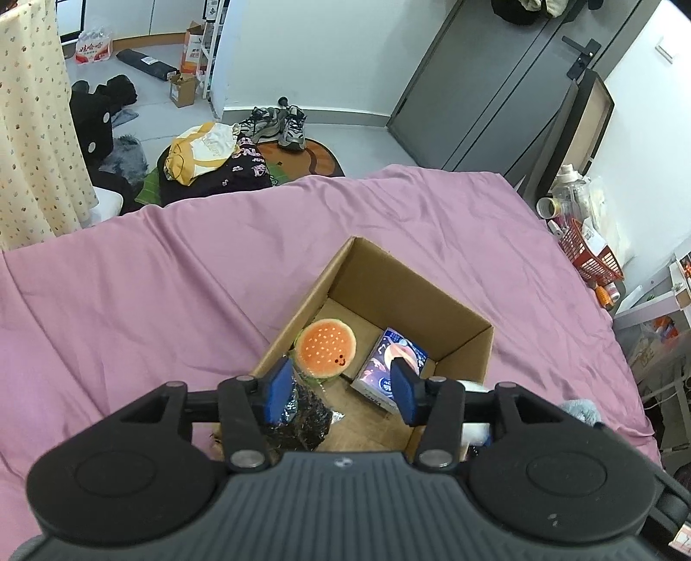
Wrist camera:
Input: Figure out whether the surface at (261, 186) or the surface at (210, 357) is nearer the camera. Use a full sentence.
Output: Between the surface at (210, 357) and the surface at (261, 186), the one that comes first in depth is the surface at (210, 357).
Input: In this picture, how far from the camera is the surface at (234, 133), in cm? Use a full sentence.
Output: The depth of the surface at (234, 133) is 91.9 centimetres.
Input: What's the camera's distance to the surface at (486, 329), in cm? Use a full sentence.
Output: Measured from the camera, the surface at (486, 329) is 27.4 centimetres away.
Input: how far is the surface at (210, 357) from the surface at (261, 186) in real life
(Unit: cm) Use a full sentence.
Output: distance from the surface at (261, 186) to the surface at (210, 357) is roughly 70.5 centimetres
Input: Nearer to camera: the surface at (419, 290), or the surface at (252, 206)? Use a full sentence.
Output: Weighing the surface at (419, 290) against the surface at (252, 206) for camera distance, the nearer is the surface at (419, 290).
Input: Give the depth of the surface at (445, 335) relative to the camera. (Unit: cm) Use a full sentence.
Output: In camera coordinates, the surface at (445, 335) has a depth of 30.1 centimetres.
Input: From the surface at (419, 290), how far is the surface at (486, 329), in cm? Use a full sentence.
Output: In the real scene, the surface at (419, 290) and the surface at (486, 329) are separated by 7.3 centimetres, point to point.
